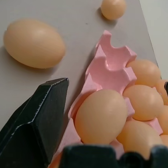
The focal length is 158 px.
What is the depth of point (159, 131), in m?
0.165
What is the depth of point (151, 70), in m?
0.196
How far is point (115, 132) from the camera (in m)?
0.122
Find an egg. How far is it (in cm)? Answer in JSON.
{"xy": [101, 115], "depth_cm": 11.9}
